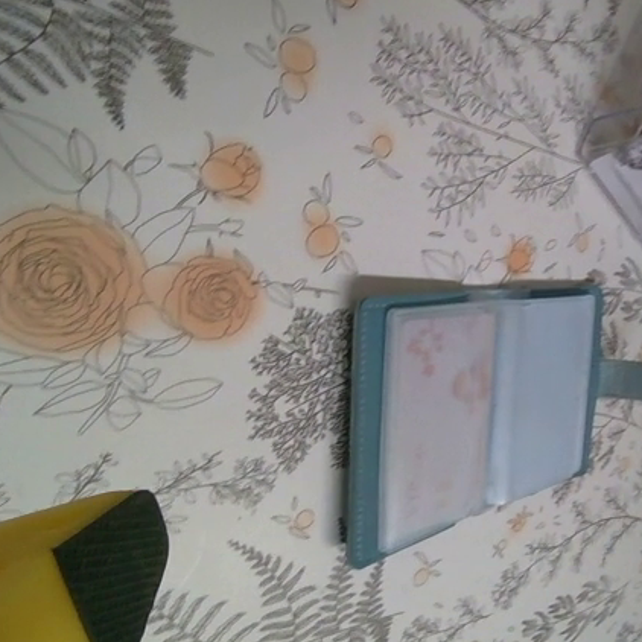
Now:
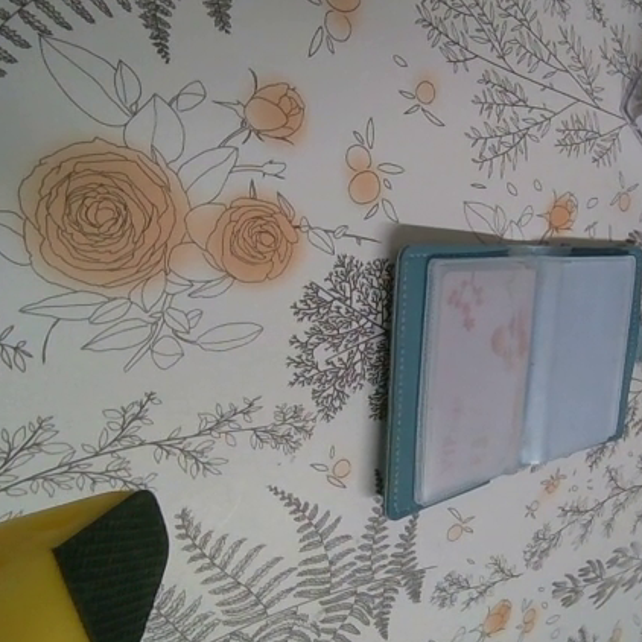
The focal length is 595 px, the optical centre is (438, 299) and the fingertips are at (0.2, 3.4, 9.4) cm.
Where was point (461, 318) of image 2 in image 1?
[421, 365]
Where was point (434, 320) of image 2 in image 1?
[394, 369]
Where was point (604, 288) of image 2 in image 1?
[564, 328]
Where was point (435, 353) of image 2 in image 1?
[396, 401]
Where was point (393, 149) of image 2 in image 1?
[351, 203]
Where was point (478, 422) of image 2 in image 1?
[441, 466]
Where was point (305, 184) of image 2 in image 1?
[262, 240]
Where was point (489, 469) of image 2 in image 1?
[454, 512]
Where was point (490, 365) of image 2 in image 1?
[452, 410]
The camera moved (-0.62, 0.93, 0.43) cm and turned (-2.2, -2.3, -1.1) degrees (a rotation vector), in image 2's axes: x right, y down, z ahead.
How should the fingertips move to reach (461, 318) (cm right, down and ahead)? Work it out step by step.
Same point in image 1: (421, 365)
Lens distortion: small
Corrected for the turn = (421, 365) rotated by (2.2, 2.3, 1.1) degrees = (444, 342)
Parallax in y = 342 − 318 = 24 px
Pixels from centre = 342 − 299 = 43 px
Depth = (focal length × move down − pixels from centre × move ahead) / parallax = (595 × 0.93 − 43 × 0.43) / 24 = (553.35 − 18.49) / 24 = 534.86 / 24 = 22.3 cm
Right of the camera = (x − centre x) × depth / focal length = (461 − 438) × 22.3 / 595 = 0.9 cm
Down from the camera = (y − centre y) × depth / focal length = (318 − 299) × 22.3 / 595 = 0.7 cm
From the fingertips = (right, down, depth) − fingertips = (0.9, 0.7, 22.3) − (0.2, 3.4, 9.4) = (0.7, -2.7, 12.9) cm
Between the fingers? no
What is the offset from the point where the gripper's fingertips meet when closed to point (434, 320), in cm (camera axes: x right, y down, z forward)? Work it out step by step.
Same point in image 1: (394, 369)
Lens distortion: small
Corrected for the turn = (394, 369) rotated by (2.2, 2.3, 1.1) degrees = (417, 345)
Parallax in y = 345 − 320 = 25 px
Pixels from centre = 345 − 299 = 46 px
Depth = (focal length × move down − pixels from centre × move ahead) / parallax = (595 × 0.93 − 46 × 0.43) / 25 = (553.35 − 19.78) / 25 = 533.57 / 25 = 21.3 cm
Right of the camera = (x − centre x) × depth / focal length = (434 − 438) × 21.3 / 595 = -0.1 cm
Down from the camera = (y − centre y) × depth / focal length = (320 − 299) × 21.3 / 595 = 0.8 cm
From the fingertips = (right, down, depth) − fingertips = (-0.1, 0.8, 21.3) − (0.2, 3.4, 9.4) = (-0.3, -2.6, 11.9) cm
Between the fingers? no
